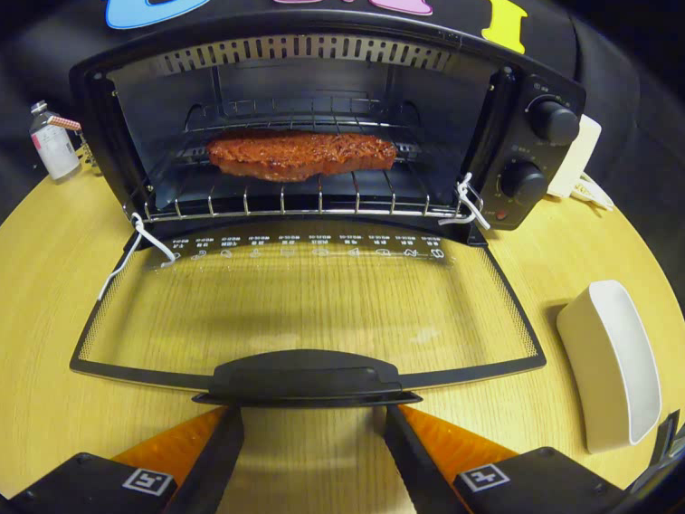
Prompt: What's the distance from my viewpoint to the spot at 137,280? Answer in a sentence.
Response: The distance from the camera to the spot at 137,280 is 20.2 cm.

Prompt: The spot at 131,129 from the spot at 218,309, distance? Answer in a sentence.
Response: The straight-line distance between the spot at 131,129 and the spot at 218,309 is 17.2 cm.

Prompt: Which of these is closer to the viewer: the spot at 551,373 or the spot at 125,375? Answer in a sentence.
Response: The nearer to the camera, of the spot at 551,373 and the spot at 125,375, is the spot at 125,375.

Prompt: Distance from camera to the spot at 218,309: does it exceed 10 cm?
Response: Yes

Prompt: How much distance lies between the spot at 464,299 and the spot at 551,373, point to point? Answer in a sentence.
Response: As the crow flies, the spot at 464,299 to the spot at 551,373 is 9.9 cm.

